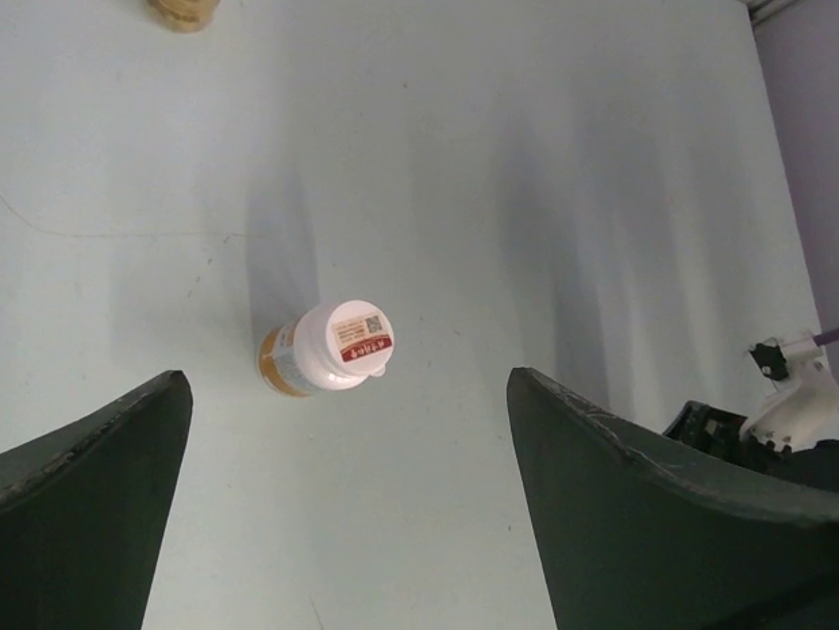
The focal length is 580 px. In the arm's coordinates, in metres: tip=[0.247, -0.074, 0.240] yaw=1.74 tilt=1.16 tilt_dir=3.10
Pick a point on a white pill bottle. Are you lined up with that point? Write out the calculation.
White pill bottle: pixel (326, 352)
Spot straight below the gripper: (183, 422)
Offset right in the picture ≈ 0.051 m
Offset up in the picture ≈ 0.032 m
Picture right, in the arm's axes = (cos(yaw), sin(yaw)) = (cos(1.74), sin(1.74)) = (-0.168, 0.986)
Picture up, in the arm's axes = (-sin(yaw), cos(yaw)) = (-0.986, -0.168)
Move = offset right · picture right + offset up · picture up = 0.051 · (-0.168, 0.986) + 0.032 · (-0.986, -0.168) = (-0.040, 0.045) m
Goal = tip + move = (0.247, -0.074) + (-0.040, 0.045) = (0.207, -0.029) m
Distance to move = √((-0.040)² + 0.045²) = 0.060 m
Lined up (within 0.02 m)? 0.060 ≥ 0.02, so no
